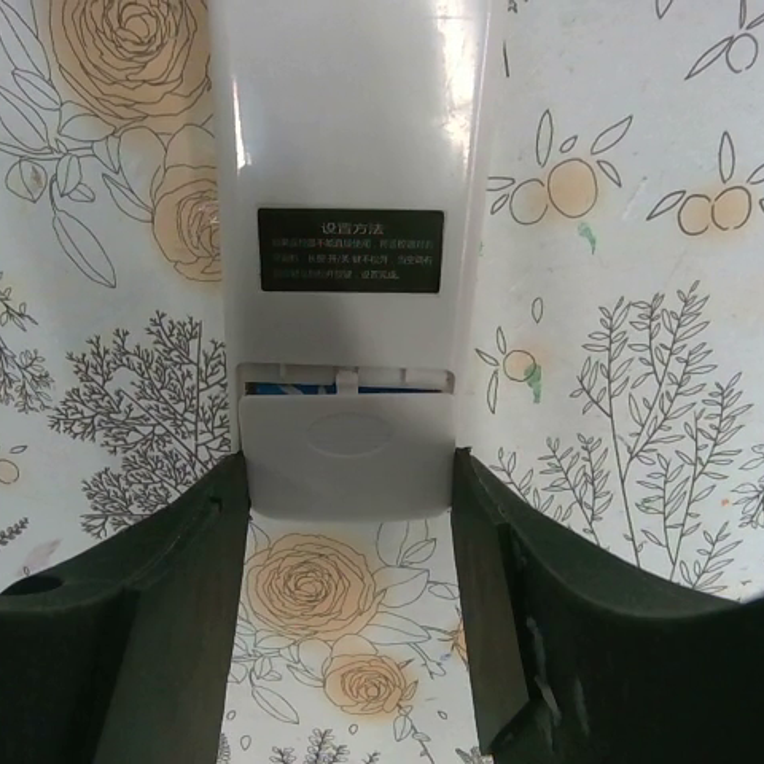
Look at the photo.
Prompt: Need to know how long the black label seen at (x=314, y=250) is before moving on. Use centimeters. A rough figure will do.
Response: 4 cm

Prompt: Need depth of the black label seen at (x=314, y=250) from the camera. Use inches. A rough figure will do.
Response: 5 in

